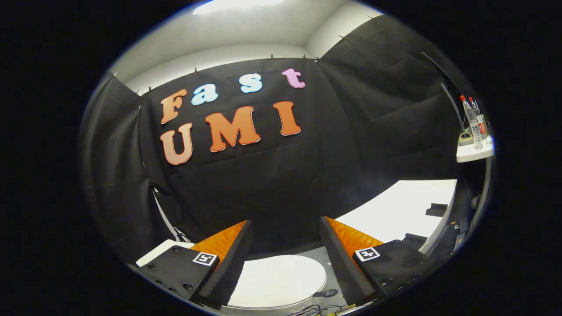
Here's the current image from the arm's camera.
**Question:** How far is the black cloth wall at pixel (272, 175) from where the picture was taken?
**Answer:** 1.118 metres

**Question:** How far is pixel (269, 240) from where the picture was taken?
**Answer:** 1.165 metres

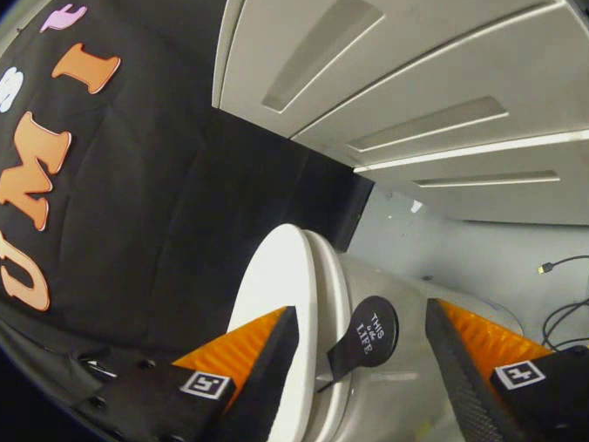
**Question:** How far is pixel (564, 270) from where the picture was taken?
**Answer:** 0.224 metres

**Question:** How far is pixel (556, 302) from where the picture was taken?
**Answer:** 0.221 metres

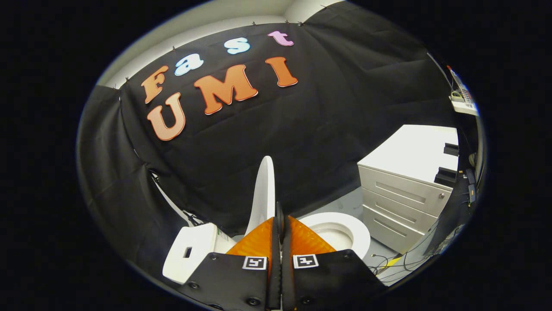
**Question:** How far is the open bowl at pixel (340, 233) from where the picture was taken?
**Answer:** 0.545 metres

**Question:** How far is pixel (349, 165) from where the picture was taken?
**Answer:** 1.281 metres

